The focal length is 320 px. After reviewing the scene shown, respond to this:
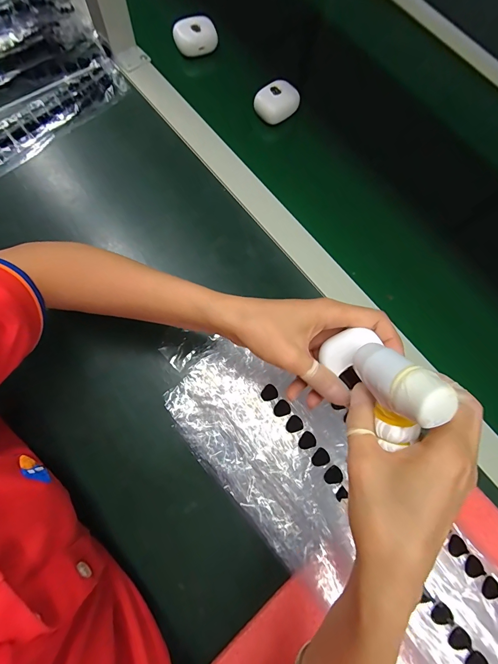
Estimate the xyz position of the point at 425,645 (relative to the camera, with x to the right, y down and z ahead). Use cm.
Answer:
(14.8, 26.3, 26.8)

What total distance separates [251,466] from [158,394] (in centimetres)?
11.8

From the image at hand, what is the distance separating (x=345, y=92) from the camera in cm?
68.2

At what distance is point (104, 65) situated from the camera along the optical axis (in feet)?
1.448

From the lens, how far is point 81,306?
10.95 inches

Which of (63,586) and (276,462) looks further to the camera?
(276,462)

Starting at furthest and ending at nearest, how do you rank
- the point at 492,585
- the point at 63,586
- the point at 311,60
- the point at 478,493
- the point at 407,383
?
the point at 311,60 → the point at 478,493 → the point at 492,585 → the point at 63,586 → the point at 407,383

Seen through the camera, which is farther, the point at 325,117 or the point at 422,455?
the point at 325,117

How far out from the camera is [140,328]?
0.351 metres

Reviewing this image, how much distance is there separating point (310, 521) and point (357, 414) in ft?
0.519

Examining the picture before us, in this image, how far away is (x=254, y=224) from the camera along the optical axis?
1.254 feet

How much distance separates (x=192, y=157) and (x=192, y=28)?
0.222 m

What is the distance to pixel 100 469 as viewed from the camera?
0.994 ft

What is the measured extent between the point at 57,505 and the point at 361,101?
2.825ft

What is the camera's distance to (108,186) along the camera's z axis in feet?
1.292

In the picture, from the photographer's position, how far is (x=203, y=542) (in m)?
0.296

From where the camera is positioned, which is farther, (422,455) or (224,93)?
(224,93)

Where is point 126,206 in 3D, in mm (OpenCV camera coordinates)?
(-150, -154, 391)

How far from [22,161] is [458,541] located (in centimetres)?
62.8

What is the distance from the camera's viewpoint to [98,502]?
11.57 inches

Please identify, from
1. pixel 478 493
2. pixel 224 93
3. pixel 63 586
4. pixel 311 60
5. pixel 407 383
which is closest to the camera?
pixel 407 383

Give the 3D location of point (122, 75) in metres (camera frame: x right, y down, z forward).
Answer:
(-0.173, -0.350, 0.437)

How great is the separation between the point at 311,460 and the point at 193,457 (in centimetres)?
11.7
